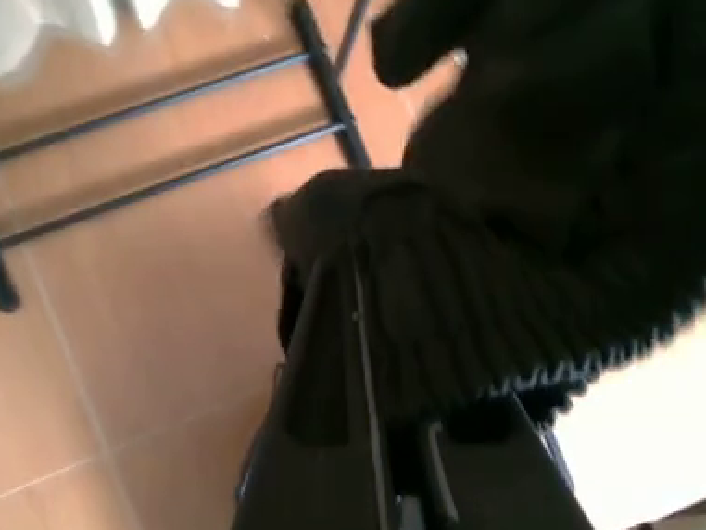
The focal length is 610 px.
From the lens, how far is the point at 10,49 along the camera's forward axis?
3.621ft

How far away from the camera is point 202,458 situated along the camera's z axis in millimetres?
1165

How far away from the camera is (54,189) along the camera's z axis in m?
1.160

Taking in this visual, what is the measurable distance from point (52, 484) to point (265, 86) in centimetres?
89.2

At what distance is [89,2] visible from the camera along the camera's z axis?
1.043 meters

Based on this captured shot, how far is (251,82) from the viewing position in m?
1.251

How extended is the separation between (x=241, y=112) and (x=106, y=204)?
32.9 centimetres

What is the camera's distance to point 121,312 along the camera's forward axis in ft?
3.819

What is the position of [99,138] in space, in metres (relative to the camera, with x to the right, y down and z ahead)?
(-0.503, -0.251, 1.184)

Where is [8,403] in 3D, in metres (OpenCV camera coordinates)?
(-0.656, 0.263, 1.111)

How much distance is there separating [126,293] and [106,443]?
0.962 feet

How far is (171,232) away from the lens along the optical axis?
1.195m

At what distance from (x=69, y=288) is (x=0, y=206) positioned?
0.664 ft

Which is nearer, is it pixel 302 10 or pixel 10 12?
pixel 10 12

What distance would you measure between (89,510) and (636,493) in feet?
3.728

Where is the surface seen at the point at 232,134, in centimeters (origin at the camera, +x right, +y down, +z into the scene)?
(-24.7, -26.7, 123.6)

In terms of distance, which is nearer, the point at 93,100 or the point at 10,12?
the point at 10,12

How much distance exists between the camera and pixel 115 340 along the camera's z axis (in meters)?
1.157

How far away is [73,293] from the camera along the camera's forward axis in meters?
1.150

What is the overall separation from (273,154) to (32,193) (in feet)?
1.559

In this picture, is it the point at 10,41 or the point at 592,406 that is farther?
the point at 592,406
